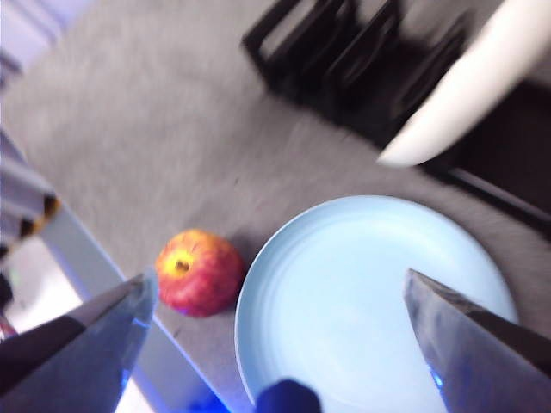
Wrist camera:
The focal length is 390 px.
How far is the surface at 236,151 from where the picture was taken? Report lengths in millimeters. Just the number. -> 425
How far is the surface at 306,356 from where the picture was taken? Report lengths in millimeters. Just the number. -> 310
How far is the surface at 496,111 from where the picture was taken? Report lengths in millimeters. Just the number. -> 337
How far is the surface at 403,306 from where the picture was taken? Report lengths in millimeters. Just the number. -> 105
